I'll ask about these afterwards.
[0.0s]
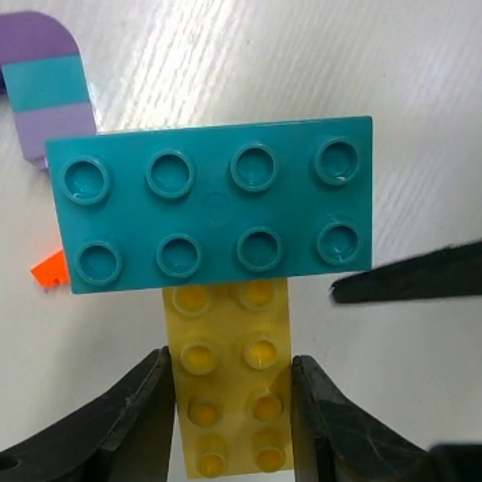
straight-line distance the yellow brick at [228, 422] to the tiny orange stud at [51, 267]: 138 mm.
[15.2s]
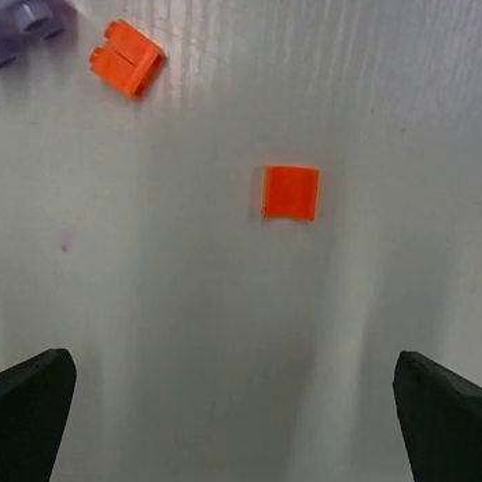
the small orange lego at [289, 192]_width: 17 mm.
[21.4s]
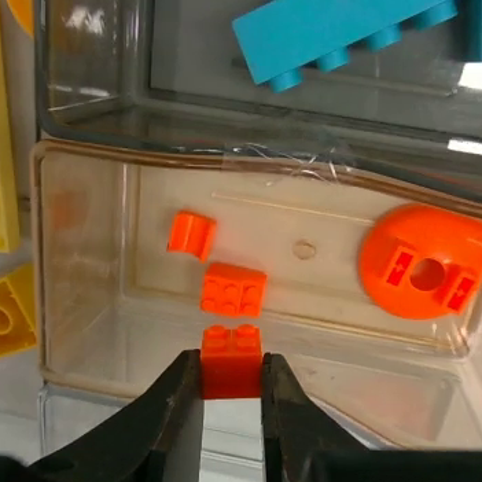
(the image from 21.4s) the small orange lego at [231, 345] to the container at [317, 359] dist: 96 mm.
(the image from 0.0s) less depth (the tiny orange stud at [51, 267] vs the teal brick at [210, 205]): The teal brick.
